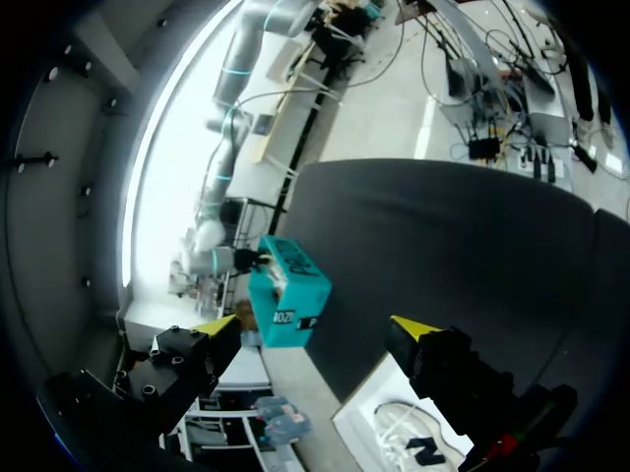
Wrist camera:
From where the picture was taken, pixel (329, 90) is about 8 ft away.
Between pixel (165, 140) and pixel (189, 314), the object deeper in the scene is pixel (189, 314).
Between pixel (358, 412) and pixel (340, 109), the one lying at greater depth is pixel (340, 109).
